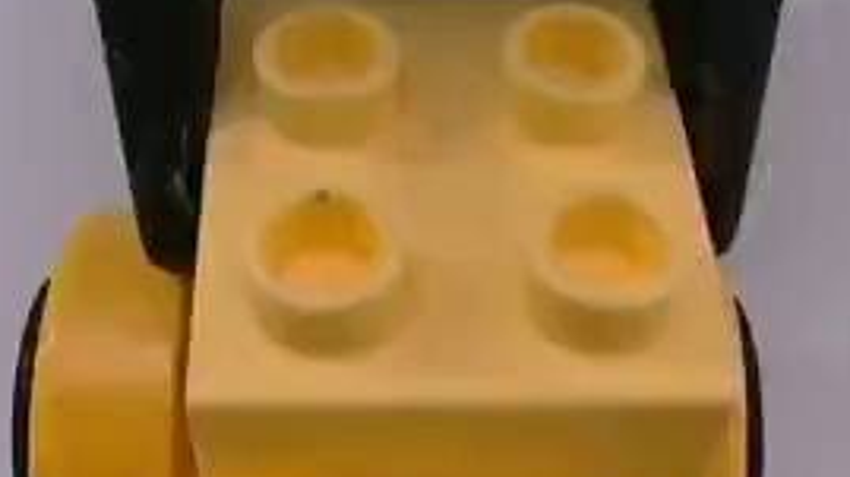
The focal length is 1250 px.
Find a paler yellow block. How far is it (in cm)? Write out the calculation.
Pixel: (462, 298)
Edges: (201, 262), (722, 285)
Size in the image = sqrt((722 - 201)^2 + (285 - 262)^2) = 522 px
Actual size ≈ 3.3 cm
Distance from the camera = focal length * actual size / size in the image = 1250 * 3.3 / 522 = 7.9 cm
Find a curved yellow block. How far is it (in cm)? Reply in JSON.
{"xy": [109, 345], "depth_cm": 9.3}
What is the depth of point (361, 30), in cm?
8.8
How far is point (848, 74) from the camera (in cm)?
16.8
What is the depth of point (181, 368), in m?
0.093
